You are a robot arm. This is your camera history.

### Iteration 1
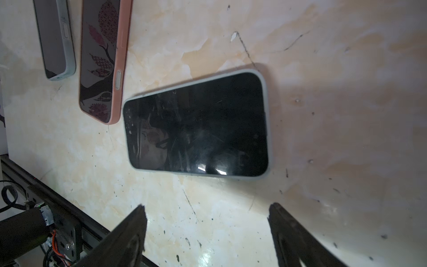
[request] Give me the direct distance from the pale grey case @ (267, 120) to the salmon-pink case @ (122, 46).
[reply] About 16.2 centimeters
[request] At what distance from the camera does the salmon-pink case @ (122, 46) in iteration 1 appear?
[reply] About 15.9 centimeters

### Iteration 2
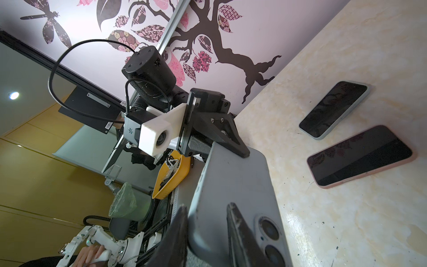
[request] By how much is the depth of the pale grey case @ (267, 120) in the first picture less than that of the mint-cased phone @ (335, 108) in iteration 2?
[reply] 26.2 centimeters
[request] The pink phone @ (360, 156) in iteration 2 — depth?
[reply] About 28.3 centimeters
